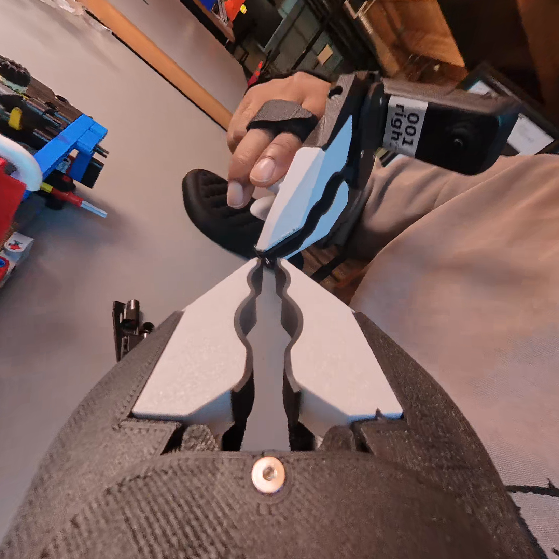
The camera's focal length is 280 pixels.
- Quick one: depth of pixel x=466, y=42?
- 3626 mm.
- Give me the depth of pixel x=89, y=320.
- The camera is 152 mm from pixel x=89, y=320.
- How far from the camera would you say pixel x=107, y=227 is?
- The camera is 202 mm from pixel x=107, y=227.
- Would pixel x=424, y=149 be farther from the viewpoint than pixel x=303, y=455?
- Yes
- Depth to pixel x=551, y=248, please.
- 225 mm from the camera.
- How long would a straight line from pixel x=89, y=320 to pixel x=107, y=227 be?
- Around 83 mm.
